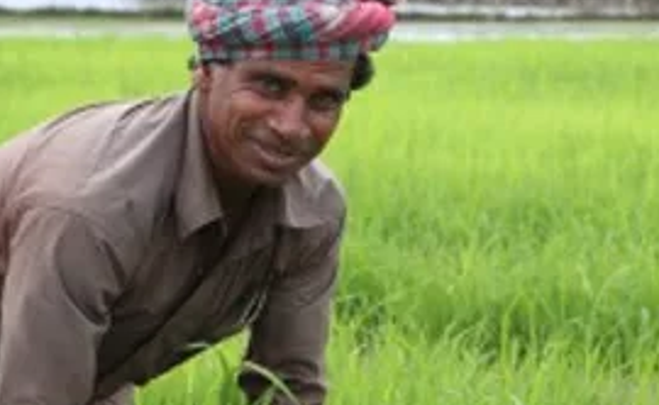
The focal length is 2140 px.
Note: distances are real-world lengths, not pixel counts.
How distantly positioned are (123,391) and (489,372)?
4.74ft

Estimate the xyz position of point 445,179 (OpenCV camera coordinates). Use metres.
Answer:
(0.38, -0.08, 7.03)

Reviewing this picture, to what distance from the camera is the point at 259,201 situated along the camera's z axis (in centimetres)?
276

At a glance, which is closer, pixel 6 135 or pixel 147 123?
pixel 147 123

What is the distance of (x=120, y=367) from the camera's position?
2.86 metres

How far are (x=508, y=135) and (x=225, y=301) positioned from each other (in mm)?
5614

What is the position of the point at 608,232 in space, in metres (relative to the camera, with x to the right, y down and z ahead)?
(0.77, 0.08, 5.90)

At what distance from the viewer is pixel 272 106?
259 cm

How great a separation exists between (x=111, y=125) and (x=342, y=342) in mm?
2132

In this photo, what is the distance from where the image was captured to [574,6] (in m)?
31.0

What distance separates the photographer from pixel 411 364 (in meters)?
4.40

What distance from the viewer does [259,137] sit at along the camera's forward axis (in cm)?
259

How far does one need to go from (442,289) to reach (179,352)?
2.49 m

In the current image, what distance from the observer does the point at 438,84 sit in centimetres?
1141

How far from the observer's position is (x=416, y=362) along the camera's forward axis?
439 centimetres

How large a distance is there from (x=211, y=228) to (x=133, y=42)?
42.5 feet

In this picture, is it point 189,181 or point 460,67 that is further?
point 460,67

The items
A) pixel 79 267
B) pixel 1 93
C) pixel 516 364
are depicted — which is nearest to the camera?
pixel 79 267

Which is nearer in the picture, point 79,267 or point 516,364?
point 79,267

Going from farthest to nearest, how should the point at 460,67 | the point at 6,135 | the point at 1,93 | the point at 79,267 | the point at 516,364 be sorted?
the point at 460,67
the point at 1,93
the point at 6,135
the point at 516,364
the point at 79,267

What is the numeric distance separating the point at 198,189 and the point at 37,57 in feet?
35.6

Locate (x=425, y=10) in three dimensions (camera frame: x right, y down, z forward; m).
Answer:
(1.25, -2.47, 27.70)

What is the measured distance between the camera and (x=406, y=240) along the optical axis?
20.2ft
